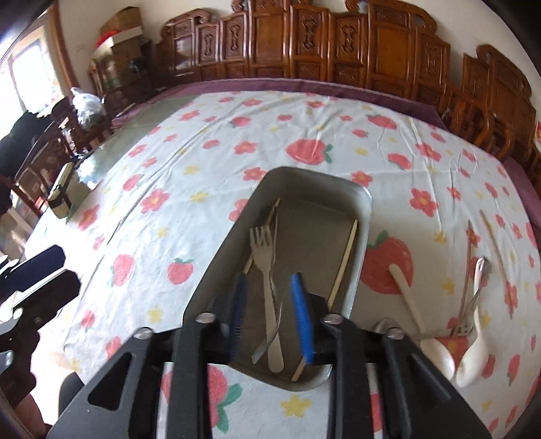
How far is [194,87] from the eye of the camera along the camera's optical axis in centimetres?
108.9

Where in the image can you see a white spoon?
(473, 358)

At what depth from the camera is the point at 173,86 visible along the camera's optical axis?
1.265 meters

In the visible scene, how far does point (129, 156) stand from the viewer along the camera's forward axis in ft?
1.376

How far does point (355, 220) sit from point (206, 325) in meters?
0.219

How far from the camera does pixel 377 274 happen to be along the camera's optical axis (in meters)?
0.206

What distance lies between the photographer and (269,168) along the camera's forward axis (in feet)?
1.050

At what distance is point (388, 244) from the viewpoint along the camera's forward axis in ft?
0.735

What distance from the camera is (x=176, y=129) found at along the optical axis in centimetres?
45.8

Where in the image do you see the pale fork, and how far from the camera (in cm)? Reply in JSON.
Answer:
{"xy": [266, 263], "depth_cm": 22.3}

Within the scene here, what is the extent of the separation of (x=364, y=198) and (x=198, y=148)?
1.067 feet

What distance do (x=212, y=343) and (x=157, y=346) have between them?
2.2cm

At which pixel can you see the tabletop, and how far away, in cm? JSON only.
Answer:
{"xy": [304, 111], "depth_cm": 43.6}

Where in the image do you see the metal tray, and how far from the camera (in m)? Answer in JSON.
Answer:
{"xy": [216, 270], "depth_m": 0.179}

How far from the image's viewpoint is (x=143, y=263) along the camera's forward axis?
23.9cm

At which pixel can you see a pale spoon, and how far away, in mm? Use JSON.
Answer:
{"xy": [416, 314], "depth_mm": 170}

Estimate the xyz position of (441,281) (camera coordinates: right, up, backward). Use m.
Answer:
(0.211, -0.066, -0.185)

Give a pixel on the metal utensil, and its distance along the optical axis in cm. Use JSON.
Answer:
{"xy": [271, 324], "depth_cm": 18.1}

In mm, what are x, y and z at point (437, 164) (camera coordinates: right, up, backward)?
(341, 129, -306)

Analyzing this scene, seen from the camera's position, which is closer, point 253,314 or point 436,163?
point 253,314

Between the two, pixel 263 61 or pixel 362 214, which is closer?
pixel 362 214

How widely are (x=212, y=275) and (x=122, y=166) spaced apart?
1.379 feet

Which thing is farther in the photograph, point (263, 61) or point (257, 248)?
point (263, 61)
